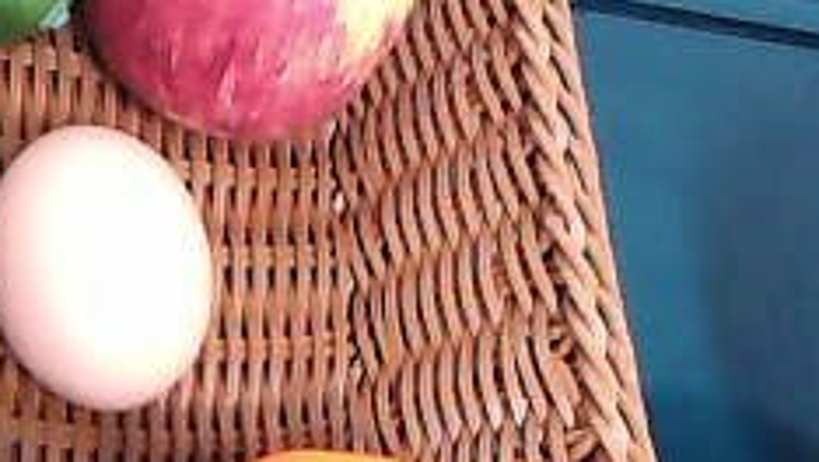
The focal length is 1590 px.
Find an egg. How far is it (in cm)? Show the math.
Position in the image: (99, 253)
Opposite edges: (99, 127), (99, 407)
Apparent span = 407 − 127 = 280 px
Real span ≈ 5.5 cm
Depth = focal length × real span / apparent span = 1590 × 5.5 / 280 = 31.2 cm
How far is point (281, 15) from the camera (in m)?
0.309
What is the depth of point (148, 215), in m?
0.300
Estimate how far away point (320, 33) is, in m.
0.315
